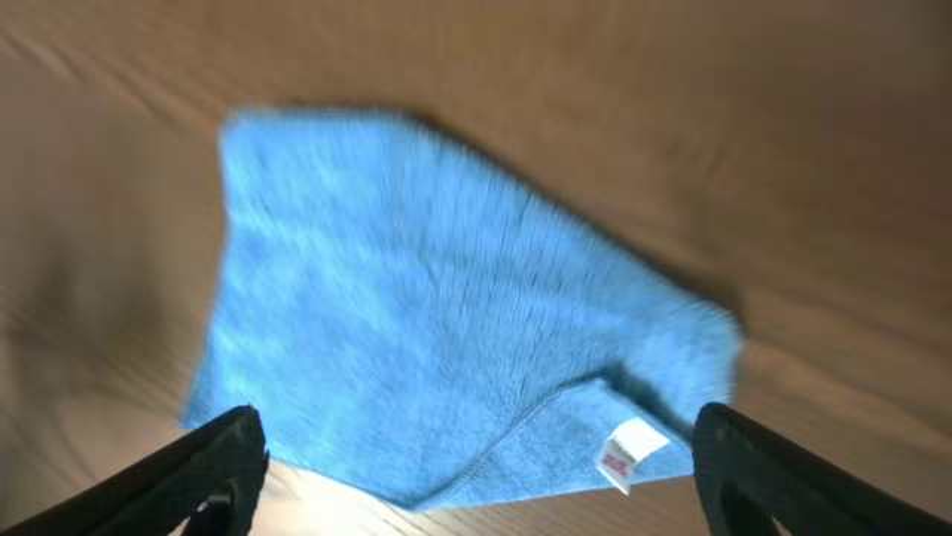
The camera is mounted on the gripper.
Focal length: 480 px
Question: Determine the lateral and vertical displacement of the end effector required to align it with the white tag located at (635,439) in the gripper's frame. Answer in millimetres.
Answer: 85 mm right, then 115 mm down

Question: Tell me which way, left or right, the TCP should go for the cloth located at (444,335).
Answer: Left

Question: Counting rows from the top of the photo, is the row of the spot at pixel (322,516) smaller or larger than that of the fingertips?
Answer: Larger

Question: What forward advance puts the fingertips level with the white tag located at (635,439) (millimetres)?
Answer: Approximately 119 mm

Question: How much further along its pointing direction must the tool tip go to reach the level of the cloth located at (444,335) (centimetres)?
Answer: Approximately 16.4 cm

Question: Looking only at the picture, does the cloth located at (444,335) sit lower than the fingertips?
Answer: No

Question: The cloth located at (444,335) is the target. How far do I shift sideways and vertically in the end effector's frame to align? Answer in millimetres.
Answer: 17 mm left, then 80 mm down

